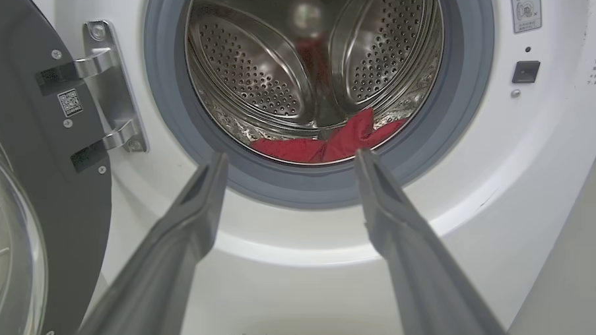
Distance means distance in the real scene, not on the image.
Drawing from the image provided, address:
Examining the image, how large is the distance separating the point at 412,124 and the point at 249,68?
42.2 cm

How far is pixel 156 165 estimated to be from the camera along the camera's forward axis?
38.8 cm

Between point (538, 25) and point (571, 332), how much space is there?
22.94 inches

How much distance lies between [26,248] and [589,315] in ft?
2.783

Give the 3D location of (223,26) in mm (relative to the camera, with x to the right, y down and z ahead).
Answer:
(-157, -296, 658)

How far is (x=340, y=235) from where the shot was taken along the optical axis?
17.60 inches

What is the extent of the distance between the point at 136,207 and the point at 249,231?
0.469 feet

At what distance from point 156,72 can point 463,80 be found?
31.0cm

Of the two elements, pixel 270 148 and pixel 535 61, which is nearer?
pixel 535 61

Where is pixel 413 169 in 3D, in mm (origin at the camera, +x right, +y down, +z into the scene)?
(135, 2, 383)

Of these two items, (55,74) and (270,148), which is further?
(270,148)

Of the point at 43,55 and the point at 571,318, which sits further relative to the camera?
the point at 571,318

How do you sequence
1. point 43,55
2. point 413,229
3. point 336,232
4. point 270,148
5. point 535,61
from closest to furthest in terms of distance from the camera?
1. point 413,229
2. point 43,55
3. point 535,61
4. point 336,232
5. point 270,148

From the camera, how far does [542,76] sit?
0.315 meters

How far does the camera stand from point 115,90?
329 millimetres

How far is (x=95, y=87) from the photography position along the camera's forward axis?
0.322m

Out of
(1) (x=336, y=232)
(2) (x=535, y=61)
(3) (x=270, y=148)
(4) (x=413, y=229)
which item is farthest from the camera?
(3) (x=270, y=148)

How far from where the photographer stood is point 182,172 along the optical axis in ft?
1.288

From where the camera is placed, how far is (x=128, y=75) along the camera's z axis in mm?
327

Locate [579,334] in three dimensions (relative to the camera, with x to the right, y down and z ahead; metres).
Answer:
(0.500, 0.299, 0.579)

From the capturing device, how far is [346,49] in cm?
68.0

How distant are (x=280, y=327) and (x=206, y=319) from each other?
0.388 feet

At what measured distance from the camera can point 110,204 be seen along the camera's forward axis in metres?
0.331
